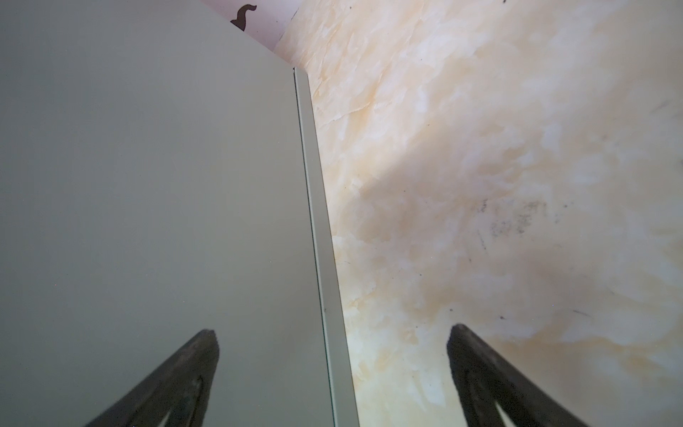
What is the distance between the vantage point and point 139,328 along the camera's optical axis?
112 mm

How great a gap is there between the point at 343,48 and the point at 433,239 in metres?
0.224

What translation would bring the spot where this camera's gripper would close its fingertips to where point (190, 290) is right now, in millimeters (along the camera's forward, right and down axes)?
(38, -77, -5)

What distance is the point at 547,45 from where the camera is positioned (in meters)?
0.129

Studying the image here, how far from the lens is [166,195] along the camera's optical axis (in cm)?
14.4

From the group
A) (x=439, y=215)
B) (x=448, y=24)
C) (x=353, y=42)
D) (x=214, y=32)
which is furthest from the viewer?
(x=353, y=42)

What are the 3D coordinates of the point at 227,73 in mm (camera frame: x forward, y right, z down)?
(221, -96, -110)

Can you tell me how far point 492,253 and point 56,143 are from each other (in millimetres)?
229

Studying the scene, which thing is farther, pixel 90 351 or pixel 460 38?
pixel 460 38

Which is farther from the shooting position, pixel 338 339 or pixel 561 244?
pixel 338 339

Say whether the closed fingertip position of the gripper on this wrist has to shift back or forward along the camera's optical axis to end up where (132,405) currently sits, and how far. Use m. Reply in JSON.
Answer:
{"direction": "back", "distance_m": 0.035}

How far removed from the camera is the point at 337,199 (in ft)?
0.749

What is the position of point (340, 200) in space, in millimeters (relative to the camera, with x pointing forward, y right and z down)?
(224, 9, -1)

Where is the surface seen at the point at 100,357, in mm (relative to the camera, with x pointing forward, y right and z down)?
(101, -97, 61)

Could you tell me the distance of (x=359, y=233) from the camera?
201 millimetres

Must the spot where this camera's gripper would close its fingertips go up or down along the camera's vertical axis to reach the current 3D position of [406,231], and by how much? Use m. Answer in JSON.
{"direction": "up", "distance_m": 0.031}

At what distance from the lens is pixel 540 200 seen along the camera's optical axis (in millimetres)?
118

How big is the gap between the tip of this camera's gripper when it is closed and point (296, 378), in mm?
83

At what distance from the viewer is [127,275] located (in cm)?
11.7

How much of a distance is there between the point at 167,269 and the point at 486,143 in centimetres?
19.2

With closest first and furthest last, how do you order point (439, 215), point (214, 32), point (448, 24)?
point (439, 215)
point (448, 24)
point (214, 32)

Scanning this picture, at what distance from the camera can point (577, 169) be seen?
11.1 cm

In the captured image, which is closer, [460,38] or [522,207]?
[522,207]

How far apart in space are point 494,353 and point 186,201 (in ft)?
0.549

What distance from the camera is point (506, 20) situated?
5.76 inches

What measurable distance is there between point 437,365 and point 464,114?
144 mm

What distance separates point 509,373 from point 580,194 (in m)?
0.089
